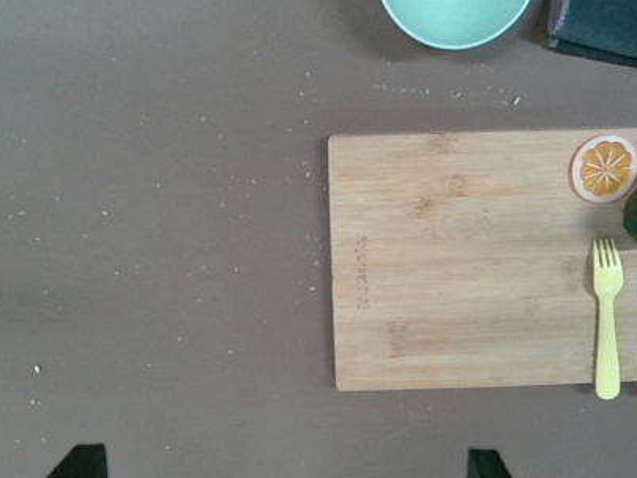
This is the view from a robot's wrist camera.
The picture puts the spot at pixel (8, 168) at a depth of 21.2 inches.
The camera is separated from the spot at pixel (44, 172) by 21.2 inches.
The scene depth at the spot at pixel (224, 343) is 22.8 inches.
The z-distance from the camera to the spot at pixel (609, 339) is 21.6 inches.
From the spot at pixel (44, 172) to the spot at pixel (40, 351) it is 6.8 inches.
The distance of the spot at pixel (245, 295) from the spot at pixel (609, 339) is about 13.2 inches.
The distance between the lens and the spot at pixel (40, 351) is 23.1 inches.
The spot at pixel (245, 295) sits 22.3 inches from the camera.
